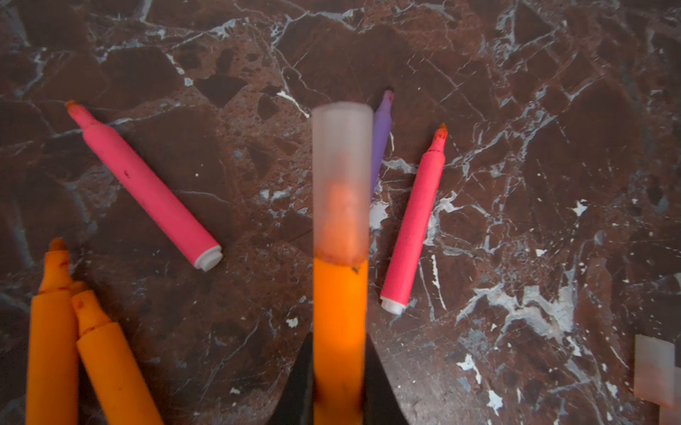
### In this image, which is closer: pixel (357,399) or pixel (410,347)?
Pixel (357,399).

### In this image, which is closer: pixel (191,385) or pixel (506,263)?
Pixel (191,385).

### In this image, which is closer: pixel (112,369) or pixel (151,134)?
Pixel (112,369).

### Need depth of pixel (381,312) from the camera. In m, please.
Approx. 0.143 m.

### How far are pixel (506,263) and pixel (112,369) from each other? In m, please.
Approx. 0.225 m.

### What's the 3D distance pixel (151,134) to pixel (357,399)? In m, please.
Approx. 0.174 m.

